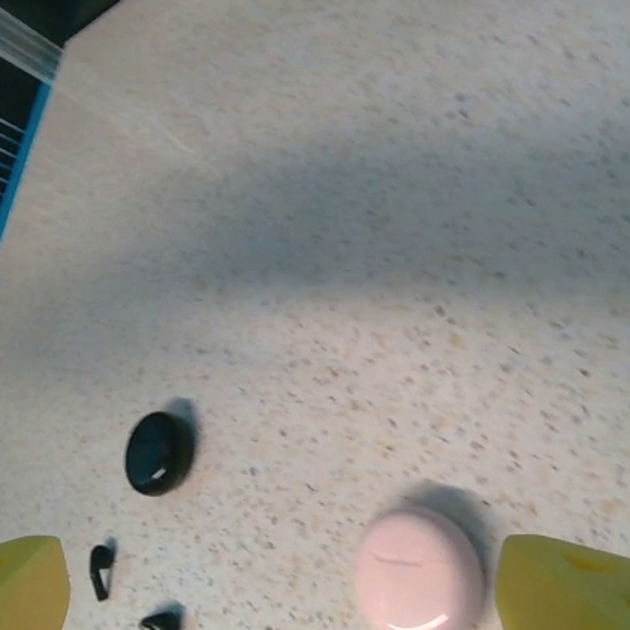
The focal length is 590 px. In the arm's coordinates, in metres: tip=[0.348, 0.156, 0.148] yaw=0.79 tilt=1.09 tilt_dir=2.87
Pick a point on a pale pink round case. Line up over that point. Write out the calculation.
Pale pink round case: at (421, 584)
Spot straight below the gripper: (574, 586)
Error right in the image ≈ -0.042 m
Error up in the image ≈ 0.002 m
Image right, in the arm's axes = (cos(yaw), sin(yaw)) = (cos(0.79), sin(0.79)) = (0.704, 0.710)
Image up, in the arm's axes = (-sin(yaw), cos(yaw)) = (-0.710, 0.704)
Move = error right * image right + error up * image up = -0.042 * (0.704, 0.710) + 0.002 * (-0.710, 0.704) = (-0.031, -0.028) m
New position = tip + move = (0.348, 0.156) + (-0.031, -0.028) = (0.317, 0.128) m
Length of the move = sqrt((-0.031)^2 + (-0.028)^2) = 0.042 m
Already lined up (within 0.02 m)? 0.042 >= 0.02, so no
